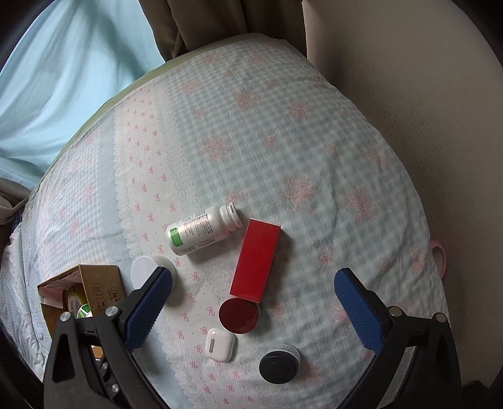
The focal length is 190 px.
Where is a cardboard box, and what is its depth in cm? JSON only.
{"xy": [102, 283], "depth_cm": 24.9}
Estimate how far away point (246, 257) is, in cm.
23.8
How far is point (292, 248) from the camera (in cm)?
26.3
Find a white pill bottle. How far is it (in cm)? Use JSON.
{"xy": [212, 225], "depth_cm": 24.9}
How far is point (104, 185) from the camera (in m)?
0.35
